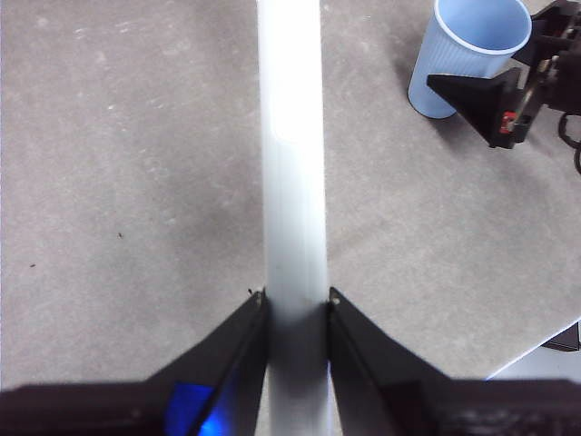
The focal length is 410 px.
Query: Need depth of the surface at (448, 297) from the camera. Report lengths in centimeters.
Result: 36.6
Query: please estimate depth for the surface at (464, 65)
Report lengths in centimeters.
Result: 35.5
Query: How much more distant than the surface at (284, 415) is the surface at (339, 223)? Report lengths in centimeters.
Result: 26.8
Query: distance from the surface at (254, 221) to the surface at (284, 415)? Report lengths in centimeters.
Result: 27.0
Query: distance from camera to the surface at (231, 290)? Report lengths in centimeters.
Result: 35.3
